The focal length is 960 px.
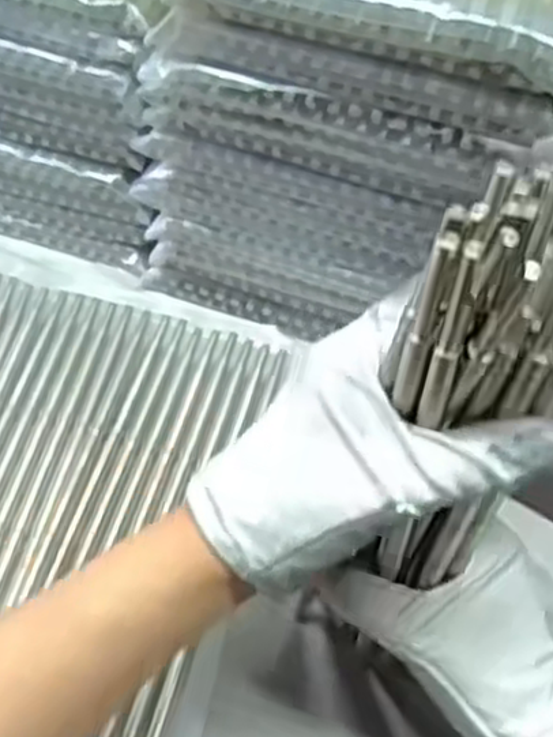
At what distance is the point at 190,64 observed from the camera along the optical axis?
0.430m

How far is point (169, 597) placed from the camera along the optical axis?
1.047ft

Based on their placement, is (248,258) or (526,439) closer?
(526,439)

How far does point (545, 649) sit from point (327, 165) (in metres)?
0.234

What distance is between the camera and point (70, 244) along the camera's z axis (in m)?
0.576

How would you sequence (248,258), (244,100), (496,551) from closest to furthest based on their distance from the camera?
(496,551), (244,100), (248,258)

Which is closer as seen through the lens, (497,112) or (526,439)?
(526,439)

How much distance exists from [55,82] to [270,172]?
123mm

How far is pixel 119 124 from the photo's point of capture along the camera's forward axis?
49.9 centimetres

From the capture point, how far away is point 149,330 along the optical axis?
546 mm

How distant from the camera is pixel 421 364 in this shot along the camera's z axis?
0.283 m

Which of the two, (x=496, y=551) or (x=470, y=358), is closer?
(x=470, y=358)

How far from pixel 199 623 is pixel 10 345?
0.249 metres

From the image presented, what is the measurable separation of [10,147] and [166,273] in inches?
4.55

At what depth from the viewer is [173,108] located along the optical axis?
0.462 metres

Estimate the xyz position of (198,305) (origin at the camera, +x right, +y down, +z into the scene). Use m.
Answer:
(-0.047, -0.037, 0.563)

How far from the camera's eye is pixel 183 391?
522mm

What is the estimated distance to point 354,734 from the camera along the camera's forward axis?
1.409 ft

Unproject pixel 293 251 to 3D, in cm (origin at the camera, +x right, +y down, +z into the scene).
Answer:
(0.8, -6.3, 50.9)

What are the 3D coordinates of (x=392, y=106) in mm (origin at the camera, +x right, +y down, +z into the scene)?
(49, -113, 417)

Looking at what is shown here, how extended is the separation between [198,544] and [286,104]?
0.689ft

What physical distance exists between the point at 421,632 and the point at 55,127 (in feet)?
1.072

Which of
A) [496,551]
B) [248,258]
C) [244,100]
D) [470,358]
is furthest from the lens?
[248,258]
